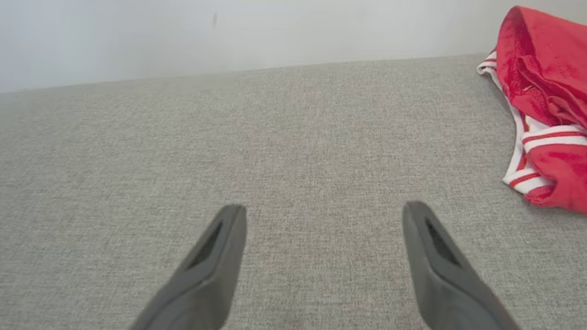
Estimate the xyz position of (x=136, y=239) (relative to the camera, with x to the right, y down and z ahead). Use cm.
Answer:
(-7.7, 3.7, 20.0)

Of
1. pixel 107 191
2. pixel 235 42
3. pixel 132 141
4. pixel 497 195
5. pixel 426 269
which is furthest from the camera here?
pixel 235 42

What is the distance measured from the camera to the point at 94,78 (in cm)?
56.9

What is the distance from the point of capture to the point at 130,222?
0.690 ft

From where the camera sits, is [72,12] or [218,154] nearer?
[218,154]

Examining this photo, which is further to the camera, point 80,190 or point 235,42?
point 235,42

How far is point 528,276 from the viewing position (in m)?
0.152

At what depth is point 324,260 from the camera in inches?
6.83

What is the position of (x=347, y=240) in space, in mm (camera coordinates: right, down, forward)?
(25, 35, 180)

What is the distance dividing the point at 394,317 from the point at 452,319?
81mm

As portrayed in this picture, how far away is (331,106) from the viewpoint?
11.16 inches

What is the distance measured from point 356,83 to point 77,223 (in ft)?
0.700

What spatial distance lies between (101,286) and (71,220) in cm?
5.5

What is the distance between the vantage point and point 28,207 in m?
0.233

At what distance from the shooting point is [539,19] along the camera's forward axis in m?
0.258

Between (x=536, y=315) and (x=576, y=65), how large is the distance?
0.176 meters

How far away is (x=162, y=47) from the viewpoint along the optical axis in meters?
0.534

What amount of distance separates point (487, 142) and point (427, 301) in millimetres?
171

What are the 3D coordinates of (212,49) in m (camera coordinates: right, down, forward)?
(-0.100, -0.145, 0.526)

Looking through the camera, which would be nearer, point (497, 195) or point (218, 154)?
point (497, 195)

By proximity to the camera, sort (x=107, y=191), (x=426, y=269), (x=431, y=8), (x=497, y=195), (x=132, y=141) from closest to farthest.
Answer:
(x=426, y=269), (x=497, y=195), (x=107, y=191), (x=132, y=141), (x=431, y=8)

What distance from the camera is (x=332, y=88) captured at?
30.8 cm

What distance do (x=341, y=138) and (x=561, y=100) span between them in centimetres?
12.9
